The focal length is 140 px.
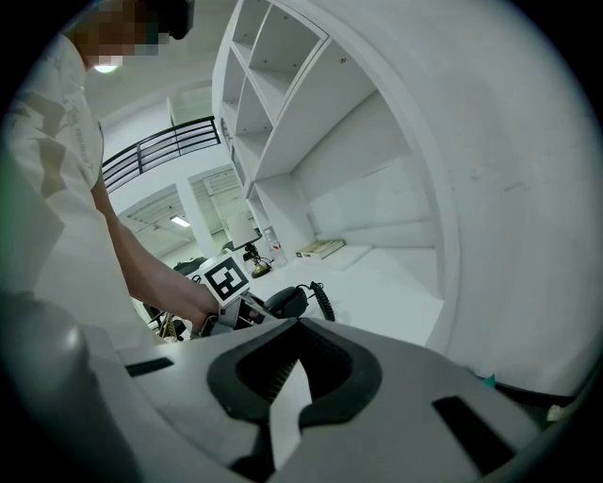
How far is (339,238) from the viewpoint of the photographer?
0.685 m

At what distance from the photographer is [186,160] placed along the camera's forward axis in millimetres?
1814

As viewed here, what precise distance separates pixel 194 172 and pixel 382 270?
280.8cm

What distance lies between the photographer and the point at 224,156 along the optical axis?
2.106m

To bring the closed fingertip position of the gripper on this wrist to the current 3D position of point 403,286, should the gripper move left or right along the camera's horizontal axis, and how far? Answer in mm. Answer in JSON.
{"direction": "right", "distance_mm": 234}

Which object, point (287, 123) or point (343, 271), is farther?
point (343, 271)

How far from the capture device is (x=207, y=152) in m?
1.967

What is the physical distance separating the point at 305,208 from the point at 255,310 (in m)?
0.695

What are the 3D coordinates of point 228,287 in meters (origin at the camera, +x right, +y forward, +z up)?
(-0.111, 0.199, -0.067)

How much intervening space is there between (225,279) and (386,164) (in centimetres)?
51.2

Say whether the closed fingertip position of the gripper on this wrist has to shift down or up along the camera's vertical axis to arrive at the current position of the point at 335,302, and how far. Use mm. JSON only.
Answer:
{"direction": "down", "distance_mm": 93}

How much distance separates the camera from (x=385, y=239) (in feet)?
1.527

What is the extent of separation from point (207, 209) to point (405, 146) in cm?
375.1

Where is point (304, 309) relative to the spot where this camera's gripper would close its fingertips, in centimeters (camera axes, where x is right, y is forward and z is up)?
(1.5, 18.3, -9.1)

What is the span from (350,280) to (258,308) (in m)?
0.275

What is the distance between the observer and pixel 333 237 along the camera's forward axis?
734 mm

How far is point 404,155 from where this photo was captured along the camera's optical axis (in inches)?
12.23

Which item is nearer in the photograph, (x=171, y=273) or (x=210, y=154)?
(x=171, y=273)

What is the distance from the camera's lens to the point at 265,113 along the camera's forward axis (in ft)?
1.846

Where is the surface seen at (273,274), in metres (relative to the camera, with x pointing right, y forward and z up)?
(-0.144, 0.734, -0.163)

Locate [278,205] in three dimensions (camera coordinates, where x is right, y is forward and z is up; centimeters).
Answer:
(-12.4, 76.1, 20.9)

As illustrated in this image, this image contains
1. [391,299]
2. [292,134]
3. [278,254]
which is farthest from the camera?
[278,254]

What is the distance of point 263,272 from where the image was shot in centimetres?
79.2

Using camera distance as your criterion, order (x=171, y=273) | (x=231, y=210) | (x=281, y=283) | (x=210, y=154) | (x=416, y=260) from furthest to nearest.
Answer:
(x=231, y=210) > (x=210, y=154) > (x=281, y=283) > (x=416, y=260) > (x=171, y=273)

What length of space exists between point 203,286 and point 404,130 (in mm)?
581

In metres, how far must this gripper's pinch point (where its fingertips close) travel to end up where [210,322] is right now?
0.183

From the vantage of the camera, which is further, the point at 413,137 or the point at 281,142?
the point at 281,142
